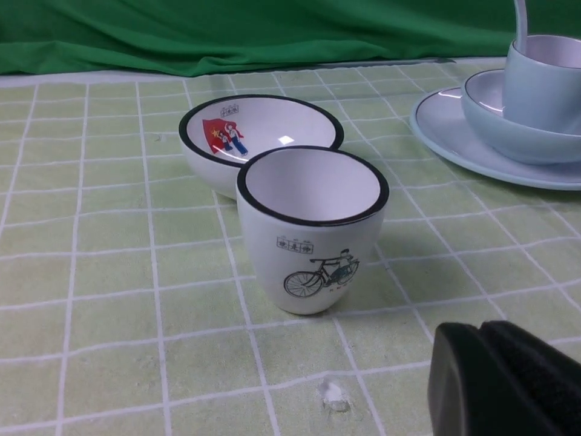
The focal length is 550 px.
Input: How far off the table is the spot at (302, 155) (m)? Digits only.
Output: 0.071
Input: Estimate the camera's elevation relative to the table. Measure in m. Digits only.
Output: 0.223
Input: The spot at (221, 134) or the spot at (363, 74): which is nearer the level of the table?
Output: spot at (363, 74)
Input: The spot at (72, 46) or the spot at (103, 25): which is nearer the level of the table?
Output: spot at (72, 46)
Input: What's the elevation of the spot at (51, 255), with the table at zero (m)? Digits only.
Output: 0.000
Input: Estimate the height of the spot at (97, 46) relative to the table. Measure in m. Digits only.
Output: 0.022
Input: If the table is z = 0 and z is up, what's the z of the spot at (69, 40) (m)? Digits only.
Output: 0.028
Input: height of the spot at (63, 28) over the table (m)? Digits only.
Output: 0.041
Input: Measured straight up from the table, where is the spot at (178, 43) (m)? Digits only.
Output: 0.024
